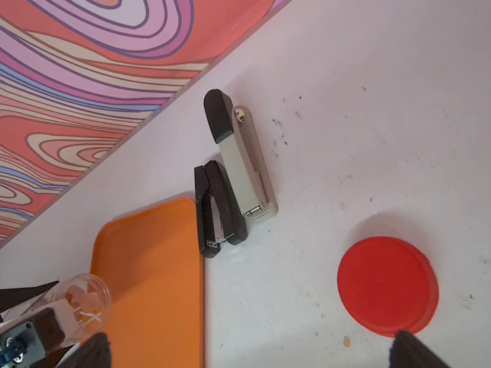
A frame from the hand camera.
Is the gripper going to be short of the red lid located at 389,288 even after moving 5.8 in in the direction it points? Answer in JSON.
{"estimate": false}
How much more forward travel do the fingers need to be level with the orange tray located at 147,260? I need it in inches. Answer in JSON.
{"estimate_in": 10.1}
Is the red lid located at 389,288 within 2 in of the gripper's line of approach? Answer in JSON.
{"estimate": false}
